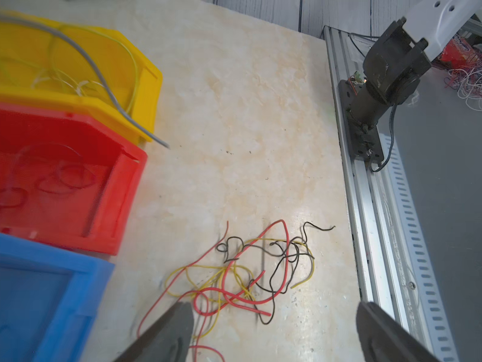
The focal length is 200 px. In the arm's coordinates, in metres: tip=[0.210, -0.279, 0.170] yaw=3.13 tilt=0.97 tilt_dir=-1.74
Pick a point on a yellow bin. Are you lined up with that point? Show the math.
Yellow bin: at (29, 70)
Spot straight below the gripper: (238, 306)
Offset right in the picture ≈ -0.290 m
Offset up in the picture ≈ 0.257 m
Picture right, in the arm's axes = (cos(yaw), sin(yaw)) = (cos(3.13), sin(3.13)) = (-1.000, 0.012)
Picture up, in the arm's axes = (-sin(yaw), cos(yaw)) = (-0.012, -1.000)
Move = offset right × picture right + offset up × picture up = -0.290 × (-1.000, 0.012) + 0.257 × (-0.012, -1.000) = (0.287, -0.260) m
Goal = tip + move = (0.210, -0.279) + (0.287, -0.260) = (0.497, -0.539) m
Distance to move = √(0.287² + (-0.260)²) = 0.387 m
Lined up (within 0.02 m)? 0.387 ≥ 0.02, so no
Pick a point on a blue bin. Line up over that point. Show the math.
Blue bin: at (39, 285)
Spot straight below the gripper: (238, 306)
Offset right in the picture ≈ -0.195 m
Offset up in the picture ≈ 0.018 m
Picture right, in the arm's axes = (cos(yaw), sin(yaw)) = (cos(3.13), sin(3.13)) = (-1.000, 0.012)
Picture up, in the arm's axes = (-sin(yaw), cos(yaw)) = (-0.012, -1.000)
Move = offset right × picture right + offset up × picture up = -0.195 × (-1.000, 0.012) + 0.018 × (-0.012, -1.000) = (0.195, -0.020) m
Goal = tip + move = (0.210, -0.279) + (0.195, -0.020) = (0.405, -0.299) m
Distance to move = √(0.195² + (-0.020)²) = 0.196 m
Lined up before moving (within 0.02 m)? 0.196 ≥ 0.02, so no
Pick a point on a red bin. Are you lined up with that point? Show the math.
Red bin: at (57, 170)
Spot straight below the gripper: (238, 306)
Offset right in the picture ≈ -0.225 m
Offset up in the picture ≈ 0.134 m
Picture right, in the arm's axes = (cos(yaw), sin(yaw)) = (cos(3.13), sin(3.13)) = (-1.000, 0.012)
Picture up, in the arm's axes = (-sin(yaw), cos(yaw)) = (-0.012, -1.000)
Move = offset right × picture right + offset up × picture up = -0.225 × (-1.000, 0.012) + 0.134 × (-0.012, -1.000) = (0.223, -0.137) m
Goal = tip + move = (0.210, -0.279) + (0.223, -0.137) = (0.433, -0.416) m
Distance to move = √(0.223² + (-0.137)²) = 0.262 m
Lined up (within 0.02 m)? 0.262 ≥ 0.02, so no
